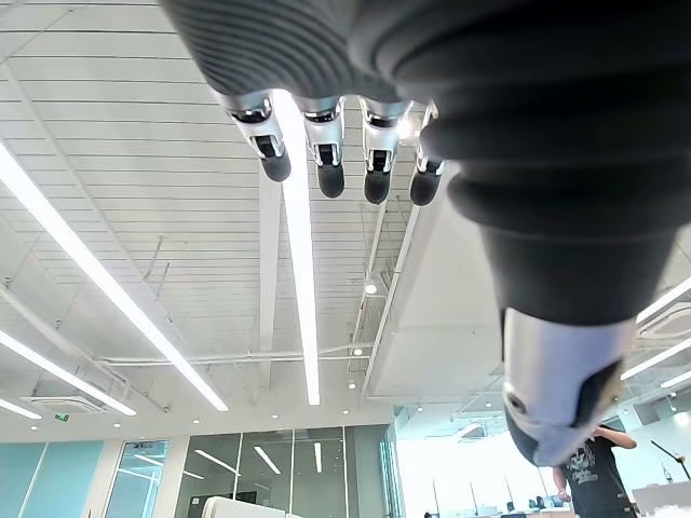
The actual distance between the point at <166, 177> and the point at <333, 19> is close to 2.40 meters.
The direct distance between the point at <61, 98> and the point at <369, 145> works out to 2.26 meters.
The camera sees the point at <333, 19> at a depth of 0.06 meters.
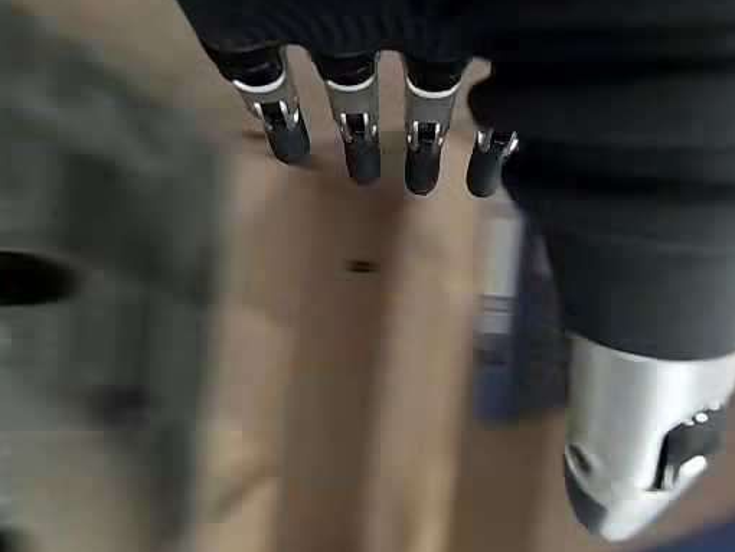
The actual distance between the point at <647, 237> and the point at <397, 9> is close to 0.05 meters.
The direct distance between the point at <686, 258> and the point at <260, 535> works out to 0.58 meters.
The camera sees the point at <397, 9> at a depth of 0.07 meters.
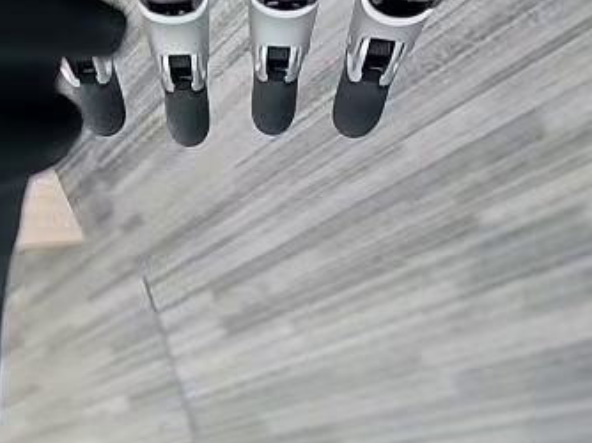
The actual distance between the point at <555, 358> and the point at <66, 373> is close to 0.95 meters.
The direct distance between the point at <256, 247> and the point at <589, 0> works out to 0.47 meters.
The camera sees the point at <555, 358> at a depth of 0.65 meters.
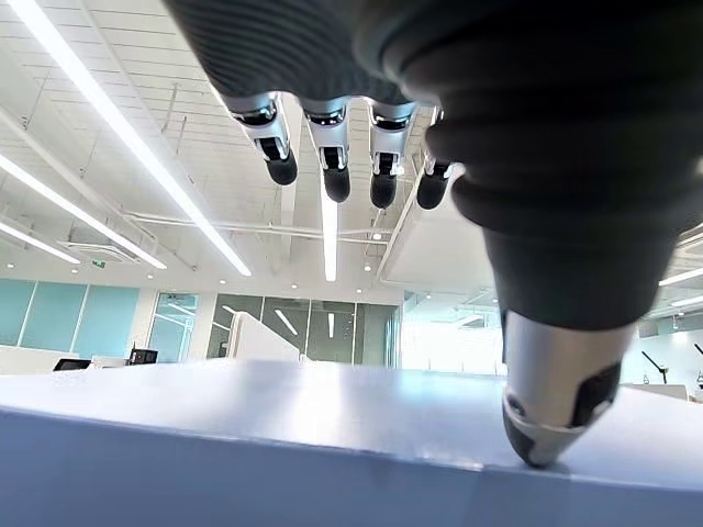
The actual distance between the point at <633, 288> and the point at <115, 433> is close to 0.11 meters.
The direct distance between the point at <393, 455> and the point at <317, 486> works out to 0.02 meters.
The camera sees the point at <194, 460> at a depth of 0.08 meters.
